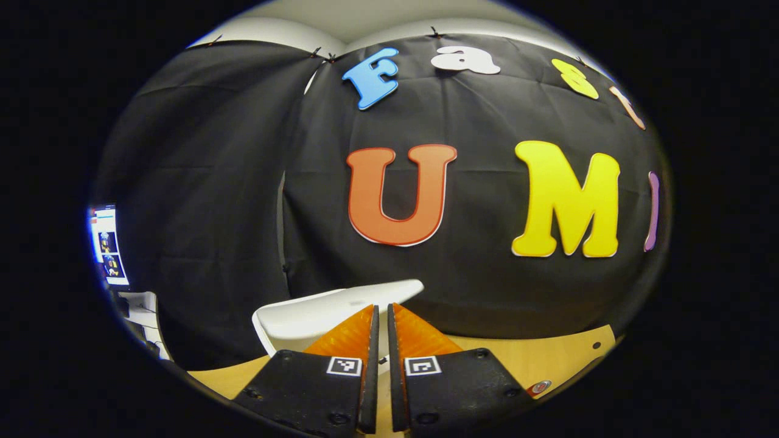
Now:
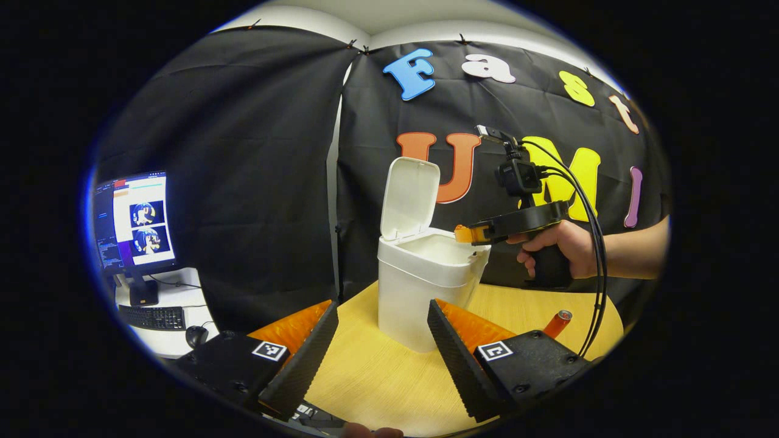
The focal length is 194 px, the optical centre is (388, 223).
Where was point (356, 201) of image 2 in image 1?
[309, 237]
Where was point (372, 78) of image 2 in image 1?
[330, 88]
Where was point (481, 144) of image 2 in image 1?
[457, 158]
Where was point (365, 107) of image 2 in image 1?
[318, 122]
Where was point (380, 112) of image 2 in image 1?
[335, 128]
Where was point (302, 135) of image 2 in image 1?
[250, 161]
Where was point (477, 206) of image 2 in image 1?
[452, 250]
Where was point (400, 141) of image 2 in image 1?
[350, 161]
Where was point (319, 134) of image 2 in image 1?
[270, 159]
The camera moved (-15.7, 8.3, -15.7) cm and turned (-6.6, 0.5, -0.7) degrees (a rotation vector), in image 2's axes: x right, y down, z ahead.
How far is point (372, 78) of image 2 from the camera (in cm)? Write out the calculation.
Same point in image 1: (330, 88)
Lens distortion: too large to triangulate
Depth ≈ 69.8 cm
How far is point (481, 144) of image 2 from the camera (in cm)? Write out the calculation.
Same point in image 1: (457, 158)
Lens distortion: too large to triangulate
Depth ≈ 57.6 cm
